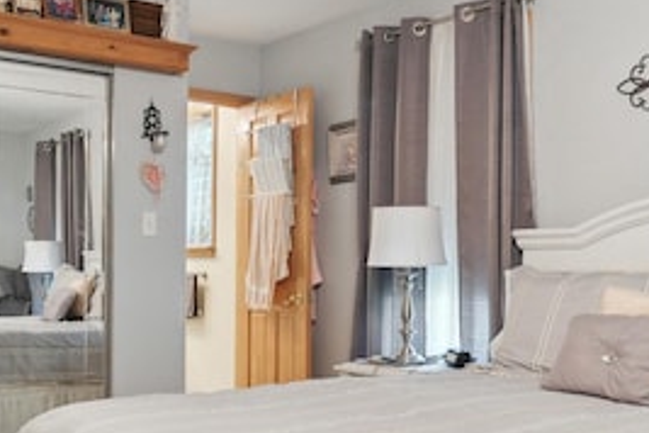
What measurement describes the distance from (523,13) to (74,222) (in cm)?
225

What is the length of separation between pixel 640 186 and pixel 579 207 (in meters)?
0.29

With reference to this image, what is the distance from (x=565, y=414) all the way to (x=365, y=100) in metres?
2.68

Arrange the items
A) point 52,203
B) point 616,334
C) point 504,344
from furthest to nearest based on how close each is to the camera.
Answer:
point 52,203
point 504,344
point 616,334

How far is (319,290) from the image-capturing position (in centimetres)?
494

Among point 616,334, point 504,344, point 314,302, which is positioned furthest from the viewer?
point 314,302

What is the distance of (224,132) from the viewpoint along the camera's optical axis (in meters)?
6.05

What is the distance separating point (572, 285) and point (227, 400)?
141 cm

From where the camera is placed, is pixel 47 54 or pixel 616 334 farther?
pixel 47 54

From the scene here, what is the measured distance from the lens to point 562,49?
3644 millimetres

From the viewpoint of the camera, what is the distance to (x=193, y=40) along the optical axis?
523 cm

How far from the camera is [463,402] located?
2322 millimetres

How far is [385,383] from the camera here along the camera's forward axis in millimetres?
2688

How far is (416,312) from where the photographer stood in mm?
4209

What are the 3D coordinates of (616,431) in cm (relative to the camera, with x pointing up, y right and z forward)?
(-50, 68, 191)

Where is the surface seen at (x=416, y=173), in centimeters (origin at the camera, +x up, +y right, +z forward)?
(20, 46, 419)

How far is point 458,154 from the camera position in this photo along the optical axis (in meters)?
3.96

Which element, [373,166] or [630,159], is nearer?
[630,159]

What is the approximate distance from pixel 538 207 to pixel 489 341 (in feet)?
2.06

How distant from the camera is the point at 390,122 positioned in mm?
4399

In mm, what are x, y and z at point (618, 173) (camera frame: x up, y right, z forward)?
(166, 1185, 3396)

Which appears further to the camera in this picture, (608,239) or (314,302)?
(314,302)

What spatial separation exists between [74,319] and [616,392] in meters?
2.56
